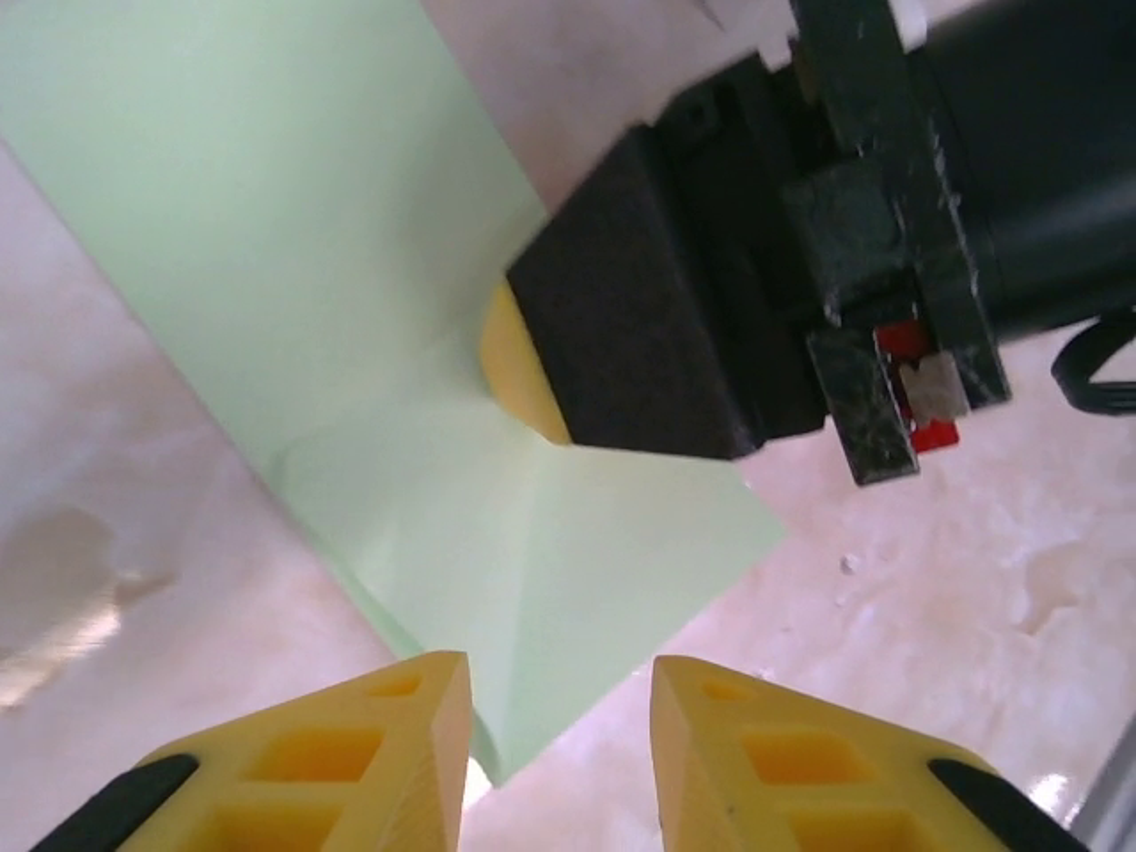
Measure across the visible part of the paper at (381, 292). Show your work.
True size ≈ 9.3 cm
Edges: (218, 418), (525, 183)
Apparent size = √((525 − 218)² + (418 − 183)²) = 387 px
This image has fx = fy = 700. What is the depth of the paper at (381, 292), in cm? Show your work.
Distance from the camera = focal length × true size / apparent size = 700 × 9.3 / 387 = 16.8 cm
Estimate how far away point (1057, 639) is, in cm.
25.8
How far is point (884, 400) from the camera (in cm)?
9.5
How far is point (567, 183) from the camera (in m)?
0.18
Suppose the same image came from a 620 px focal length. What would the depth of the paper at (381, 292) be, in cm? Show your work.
Distance from the camera = focal length × true size / apparent size = 620 × 9.3 / 387 = 14.9 cm
